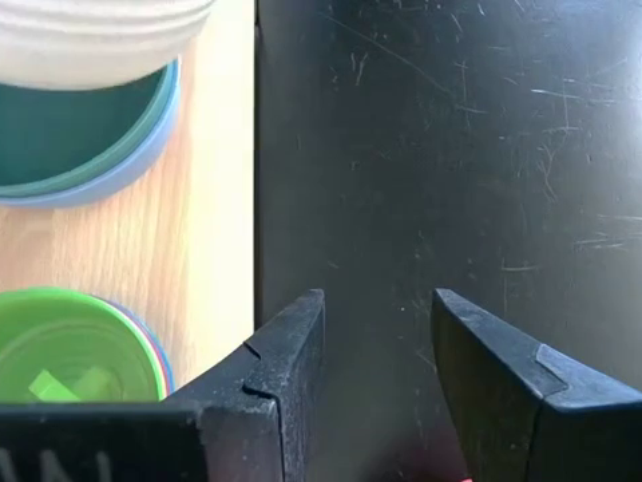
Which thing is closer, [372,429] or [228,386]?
[228,386]

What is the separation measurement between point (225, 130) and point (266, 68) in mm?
95

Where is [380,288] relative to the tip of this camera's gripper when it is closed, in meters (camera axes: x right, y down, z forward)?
(0.030, 0.018, 0.229)

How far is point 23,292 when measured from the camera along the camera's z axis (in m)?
0.22

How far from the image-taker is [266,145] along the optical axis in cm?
35.7

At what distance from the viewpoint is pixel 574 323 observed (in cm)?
34.4

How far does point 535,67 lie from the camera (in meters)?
0.40

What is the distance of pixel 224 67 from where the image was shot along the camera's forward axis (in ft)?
1.06

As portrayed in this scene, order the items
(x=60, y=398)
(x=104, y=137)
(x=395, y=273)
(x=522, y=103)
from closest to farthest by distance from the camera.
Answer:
(x=60, y=398) → (x=104, y=137) → (x=395, y=273) → (x=522, y=103)

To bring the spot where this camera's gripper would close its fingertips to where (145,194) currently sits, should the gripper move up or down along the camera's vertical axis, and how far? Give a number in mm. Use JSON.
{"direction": "up", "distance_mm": 49}

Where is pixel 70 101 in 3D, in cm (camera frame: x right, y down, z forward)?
(-16.5, -9.3, 29.6)

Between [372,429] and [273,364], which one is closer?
[273,364]

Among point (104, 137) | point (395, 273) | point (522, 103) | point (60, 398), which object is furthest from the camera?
point (522, 103)

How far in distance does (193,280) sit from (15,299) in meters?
0.09

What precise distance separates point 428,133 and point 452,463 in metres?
0.26

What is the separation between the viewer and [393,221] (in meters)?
0.35

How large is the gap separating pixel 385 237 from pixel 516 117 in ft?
0.56

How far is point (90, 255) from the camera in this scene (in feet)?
0.93

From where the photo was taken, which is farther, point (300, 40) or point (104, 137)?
point (300, 40)

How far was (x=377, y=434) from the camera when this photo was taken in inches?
12.31

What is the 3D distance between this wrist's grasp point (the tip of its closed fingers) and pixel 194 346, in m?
0.20

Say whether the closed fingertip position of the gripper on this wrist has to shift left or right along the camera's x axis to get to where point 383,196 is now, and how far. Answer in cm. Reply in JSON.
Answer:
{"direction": "right", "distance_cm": 3.4}

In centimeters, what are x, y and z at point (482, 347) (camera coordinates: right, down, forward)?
(2.9, 1.9, 7.6)

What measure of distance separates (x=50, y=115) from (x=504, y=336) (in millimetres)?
316

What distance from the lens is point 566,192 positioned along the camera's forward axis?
371 mm

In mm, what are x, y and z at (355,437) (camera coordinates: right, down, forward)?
(25, 141, 311)

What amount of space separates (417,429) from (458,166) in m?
0.21
